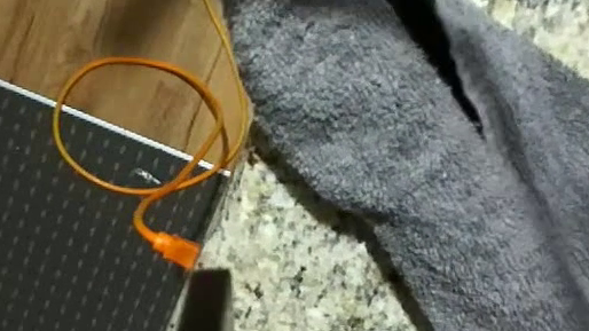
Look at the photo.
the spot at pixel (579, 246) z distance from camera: 13.5 inches
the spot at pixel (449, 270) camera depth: 12.4 inches
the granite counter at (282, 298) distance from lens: 15.2 inches
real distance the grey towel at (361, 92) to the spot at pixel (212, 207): 38.8 inches
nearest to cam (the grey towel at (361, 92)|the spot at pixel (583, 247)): the grey towel at (361, 92)
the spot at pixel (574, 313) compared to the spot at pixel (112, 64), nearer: the spot at pixel (574, 313)
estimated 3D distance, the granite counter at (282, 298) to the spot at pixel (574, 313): 5.3 inches
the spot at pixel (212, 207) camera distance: 49.8 inches
